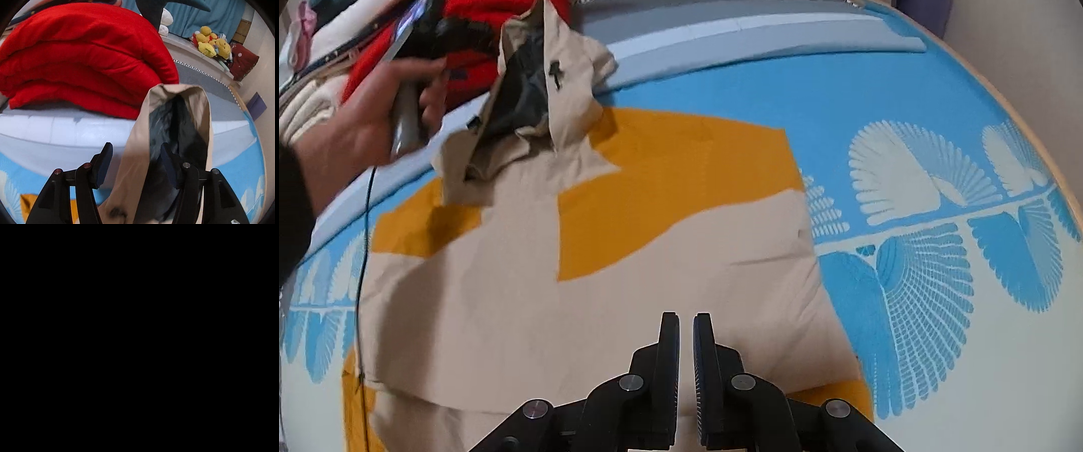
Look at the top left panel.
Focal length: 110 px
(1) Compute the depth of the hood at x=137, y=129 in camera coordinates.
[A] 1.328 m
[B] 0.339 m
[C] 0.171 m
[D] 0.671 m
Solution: C
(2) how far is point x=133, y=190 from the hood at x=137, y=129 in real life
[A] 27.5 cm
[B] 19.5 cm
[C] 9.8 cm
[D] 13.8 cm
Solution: C
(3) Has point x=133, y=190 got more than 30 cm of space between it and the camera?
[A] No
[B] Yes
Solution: A
